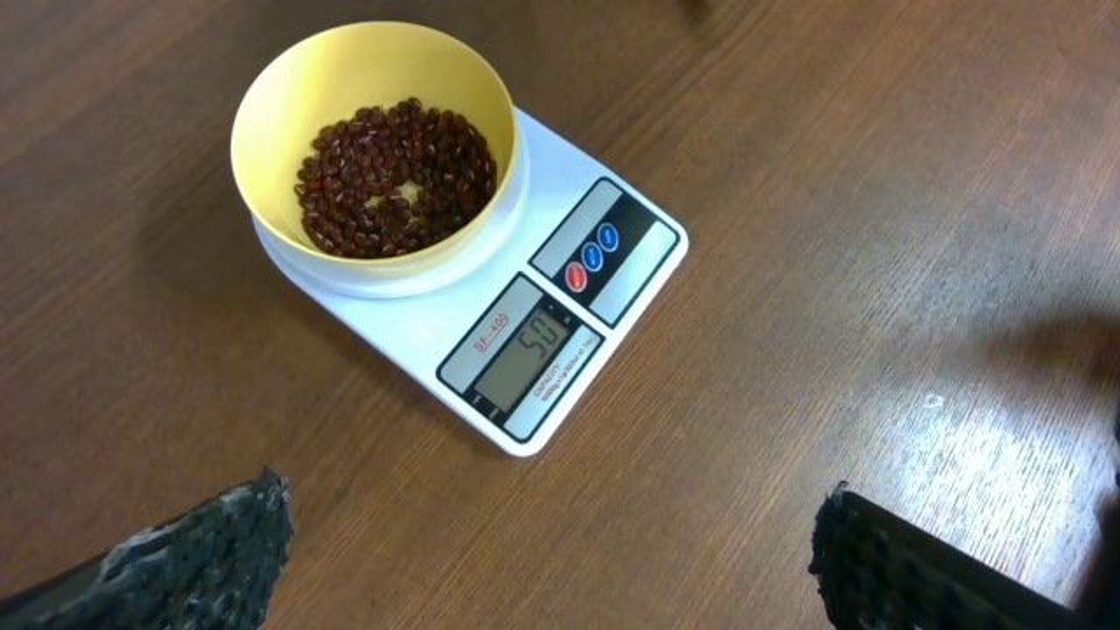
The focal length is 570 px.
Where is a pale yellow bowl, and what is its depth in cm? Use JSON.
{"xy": [368, 63], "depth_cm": 28.0}
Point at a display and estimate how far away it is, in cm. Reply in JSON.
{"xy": [534, 343], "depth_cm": 28.5}
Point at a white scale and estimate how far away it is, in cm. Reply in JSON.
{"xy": [503, 326], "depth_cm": 28.3}
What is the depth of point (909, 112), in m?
0.370
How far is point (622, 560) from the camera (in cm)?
27.2
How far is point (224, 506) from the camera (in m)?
0.080
